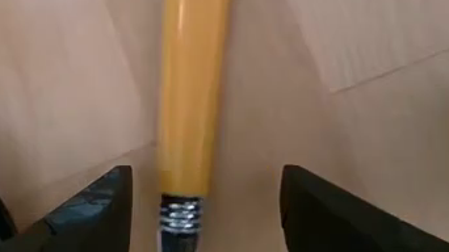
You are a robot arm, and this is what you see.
camera depth of the spot at (201, 100): 11 cm.
depth to the spot at (339, 153): 11 cm.
the orange-handled spoon located at (198, 33) depth: 11 cm.
depth at the spot at (56, 69): 11 cm.
distance camera to the spot at (203, 150): 11 cm.
